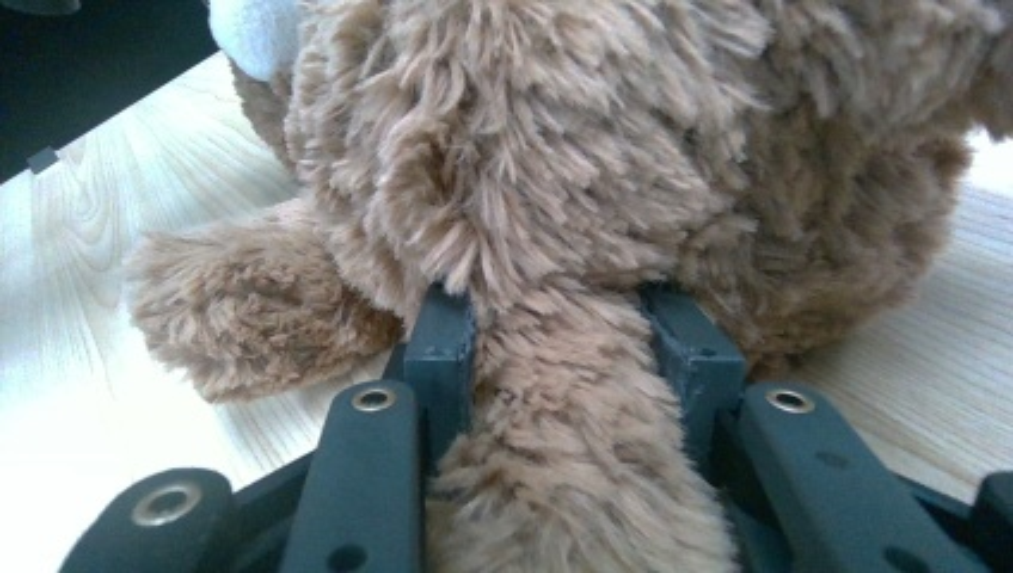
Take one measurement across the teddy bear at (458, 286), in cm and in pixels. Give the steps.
Physical size ≈ 16.8 cm
Edges: (134, 286), (909, 286)
Size in pixels = 909 - 134 = 775 px
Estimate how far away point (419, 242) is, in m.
0.08
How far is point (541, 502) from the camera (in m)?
0.06
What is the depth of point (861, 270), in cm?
8.9
